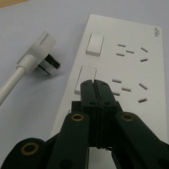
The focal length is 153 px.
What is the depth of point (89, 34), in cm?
16.4
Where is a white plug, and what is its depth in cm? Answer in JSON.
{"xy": [40, 53], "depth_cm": 13.5}
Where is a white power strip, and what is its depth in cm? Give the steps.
Location: (125, 66)
Edge pixels: (70, 74), (164, 80)
Apparent size = √((164 - 70)² + (80 - 74)²) = 94 px
Real size ≈ 8.5 cm
Distance = focal length · real size / apparent size = 153 · 8.5 / 94 = 13.8 cm
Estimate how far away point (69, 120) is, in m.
0.069
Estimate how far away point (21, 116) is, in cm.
14.3
